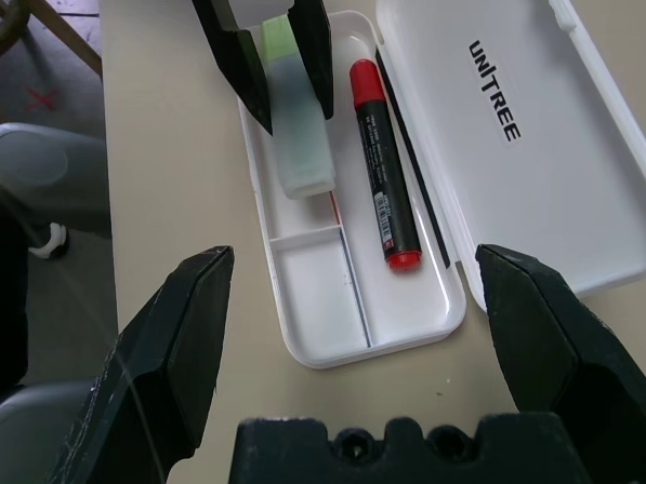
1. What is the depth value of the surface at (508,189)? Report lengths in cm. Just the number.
18.4
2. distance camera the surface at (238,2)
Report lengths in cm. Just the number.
18.5
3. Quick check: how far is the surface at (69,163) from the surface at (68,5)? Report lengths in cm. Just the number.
117.0
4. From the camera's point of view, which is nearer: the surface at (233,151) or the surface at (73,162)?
surface at (233,151)
